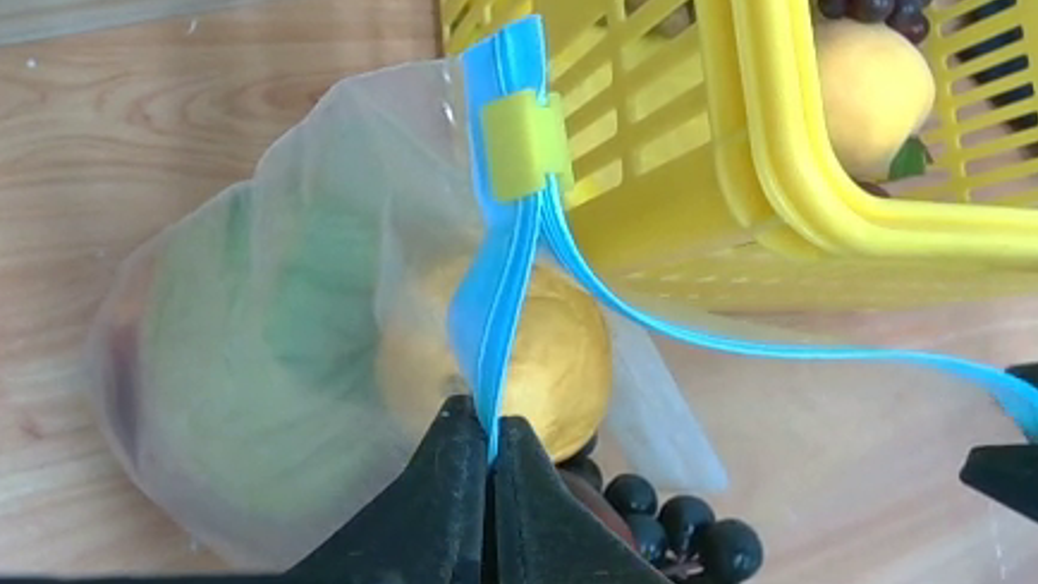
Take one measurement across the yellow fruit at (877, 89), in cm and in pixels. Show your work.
Real size ≈ 7.3 cm
Edges: (871, 24), (886, 174)
Size in the image = √((886 - 871)² + (174 - 24)²) = 151 px
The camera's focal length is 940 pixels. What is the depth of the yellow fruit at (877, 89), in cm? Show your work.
Depth = focal length · real size / size in the image = 940 · 7.3 / 151 = 45.4 cm
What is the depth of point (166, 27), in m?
0.381
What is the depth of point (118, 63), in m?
0.370
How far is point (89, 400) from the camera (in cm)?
33.8
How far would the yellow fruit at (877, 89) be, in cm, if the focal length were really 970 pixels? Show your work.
Depth = focal length · real size / size in the image = 970 · 7.3 / 151 = 46.9 cm
